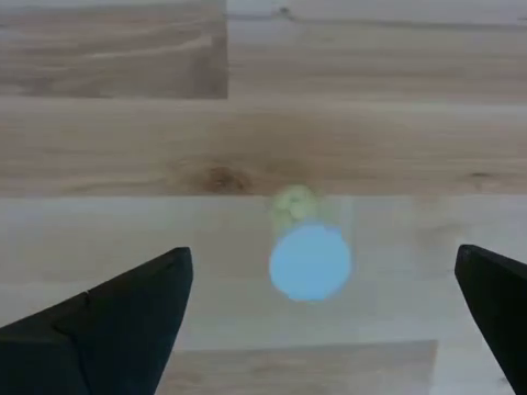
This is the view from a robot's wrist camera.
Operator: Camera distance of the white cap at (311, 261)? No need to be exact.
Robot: Roughly 4 inches.
